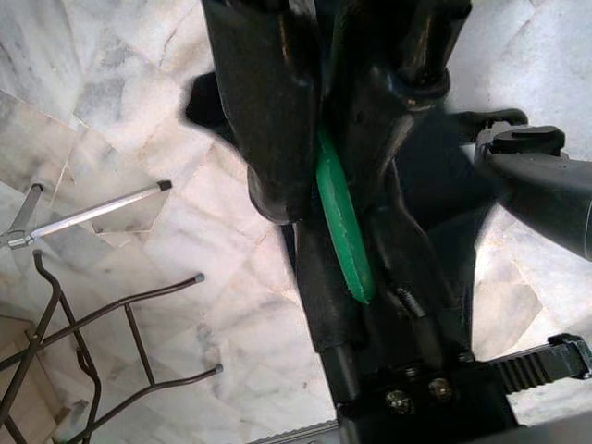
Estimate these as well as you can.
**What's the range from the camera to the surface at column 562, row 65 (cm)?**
66.6 cm

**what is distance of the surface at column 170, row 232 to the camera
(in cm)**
104.7 cm

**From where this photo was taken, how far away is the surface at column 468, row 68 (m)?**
0.696 m

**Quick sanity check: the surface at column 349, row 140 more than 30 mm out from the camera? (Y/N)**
Y

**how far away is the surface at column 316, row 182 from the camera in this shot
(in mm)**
72 mm

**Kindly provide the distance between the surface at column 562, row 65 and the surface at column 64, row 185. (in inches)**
48.3 in

